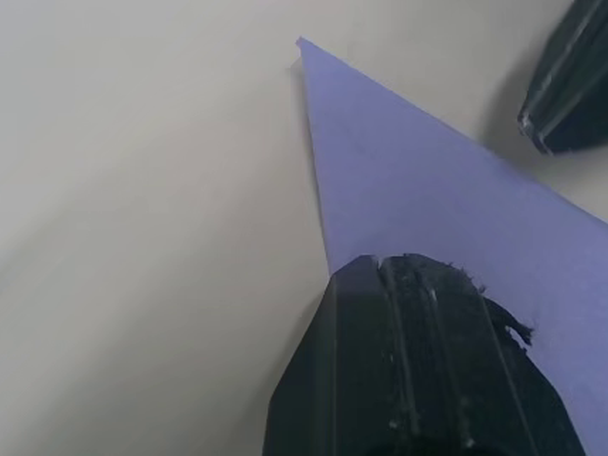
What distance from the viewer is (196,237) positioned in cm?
10.3

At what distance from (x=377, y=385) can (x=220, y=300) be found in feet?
0.15

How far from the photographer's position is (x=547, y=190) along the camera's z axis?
0.328 ft

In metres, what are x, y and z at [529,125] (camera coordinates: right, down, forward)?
(0.036, -0.016, 0.087)

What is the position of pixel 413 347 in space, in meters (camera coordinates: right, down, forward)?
(0.012, 0.014, 0.063)

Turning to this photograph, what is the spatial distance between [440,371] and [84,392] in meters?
0.06

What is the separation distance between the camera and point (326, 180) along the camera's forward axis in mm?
101

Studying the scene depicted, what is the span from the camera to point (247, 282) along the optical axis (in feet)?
0.33

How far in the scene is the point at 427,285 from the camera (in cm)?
7.3

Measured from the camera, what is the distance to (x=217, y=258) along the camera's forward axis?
0.10 m

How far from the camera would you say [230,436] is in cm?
8.8

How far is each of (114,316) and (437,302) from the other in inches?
2.20

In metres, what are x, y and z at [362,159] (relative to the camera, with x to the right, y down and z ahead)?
(0.011, -0.013, 0.103)

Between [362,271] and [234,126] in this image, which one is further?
[234,126]

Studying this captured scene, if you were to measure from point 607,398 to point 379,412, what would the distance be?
0.05 meters

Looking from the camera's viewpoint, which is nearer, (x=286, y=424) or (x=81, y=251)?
(x=286, y=424)

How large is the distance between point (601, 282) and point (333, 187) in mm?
49

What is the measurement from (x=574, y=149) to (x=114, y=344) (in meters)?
0.08

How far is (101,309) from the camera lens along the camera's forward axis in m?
0.10

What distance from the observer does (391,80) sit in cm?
11.8
